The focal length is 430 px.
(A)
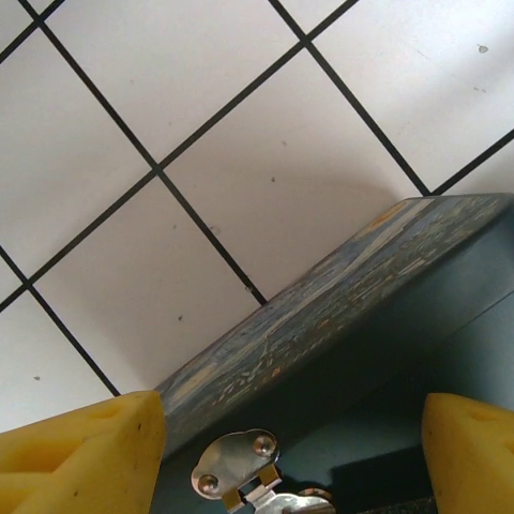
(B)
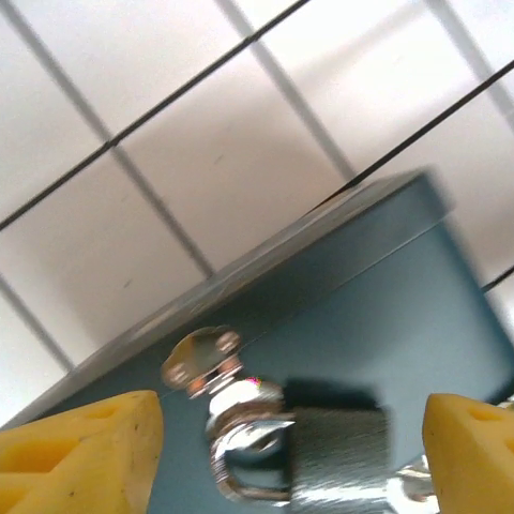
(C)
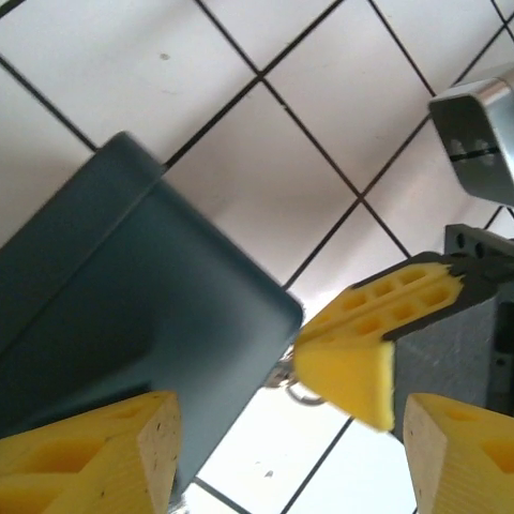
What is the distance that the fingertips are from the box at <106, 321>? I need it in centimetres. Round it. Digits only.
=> 5
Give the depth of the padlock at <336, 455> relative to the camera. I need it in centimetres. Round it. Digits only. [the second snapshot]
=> 12
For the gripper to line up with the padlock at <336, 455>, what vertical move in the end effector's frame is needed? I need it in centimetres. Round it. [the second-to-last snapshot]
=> 3 down
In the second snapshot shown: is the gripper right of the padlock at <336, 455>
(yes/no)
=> No.
